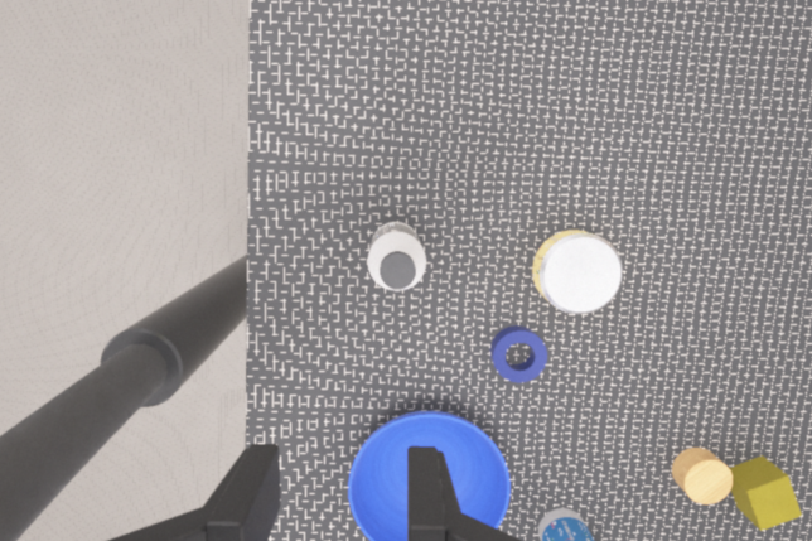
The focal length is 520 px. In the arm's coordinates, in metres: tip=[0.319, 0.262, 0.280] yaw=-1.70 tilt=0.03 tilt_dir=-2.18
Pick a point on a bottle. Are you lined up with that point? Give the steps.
Bottle: at (396, 256)
Going straight down, the gripper lands at: (375, 258)
Gap right in the picture ≈ 0.018 m
Gap up in the picture ≈ 0.007 m
Picture right, in the arm's axes = (cos(yaw), sin(yaw)) = (cos(-1.70), sin(-1.70)) = (-0.129, -0.992)
Picture up, in the arm's axes = (-sin(yaw), cos(yaw)) = (0.992, -0.129)
Move = gap right · picture right + gap up · picture up = 0.018 · (-0.129, -0.992) + 0.007 · (0.992, -0.129) = (0.005, -0.019) m
Goal = tip + move = (0.319, 0.262) + (0.005, -0.019) = (0.324, 0.243) m
Length of the move = √(0.005² + (-0.019)²) = 0.01965 m
Lined up (within 0.02 m)? 0.01965 < 0.02, so yes
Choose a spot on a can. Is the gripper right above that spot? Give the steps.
Can: at (578, 271)
Going straight down, the gripper lands at: (375, 258)
Gap right in the picture ≈ 0.205 m
Gap up in the picture ≈ -0.027 m
Picture right, in the arm's axes = (cos(yaw), sin(yaw)) = (cos(-1.70), sin(-1.70)) = (-0.129, -0.992)
Picture up, in the arm's axes = (-sin(yaw), cos(yaw)) = (0.992, -0.129)
Move = gap right · picture right + gap up · picture up = 0.205 · (-0.129, -0.992) + (-0.027) · (0.992, -0.129) = (-0.053, -0.200) m
Goal = tip + move = (0.319, 0.262) + (-0.053, -0.200) = (0.266, 0.062) m
Length of the move = √((-0.053)² + (-0.200)²) = 0.207 m
Lined up (within 0.02 m)? 0.207 ≥ 0.02, so no
